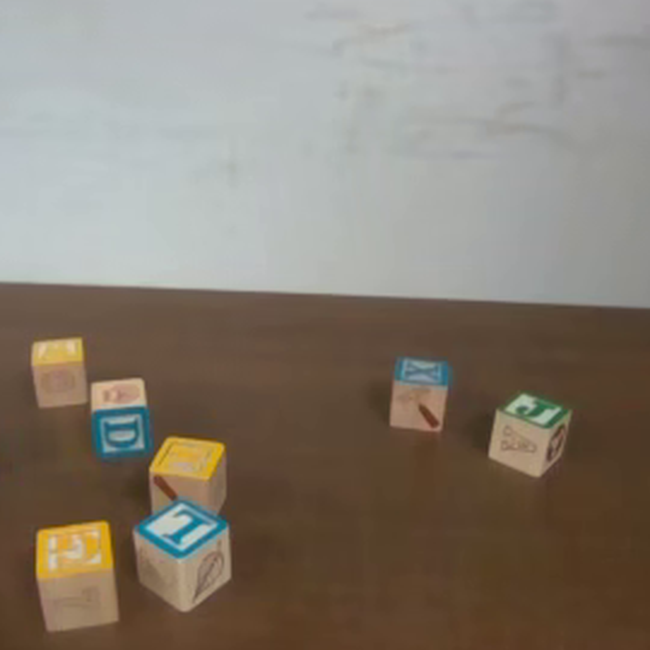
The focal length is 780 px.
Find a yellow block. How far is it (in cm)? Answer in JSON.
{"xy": [75, 545], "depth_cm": 33.2}
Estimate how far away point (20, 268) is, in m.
0.674
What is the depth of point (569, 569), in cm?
36.7
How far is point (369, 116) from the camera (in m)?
0.581
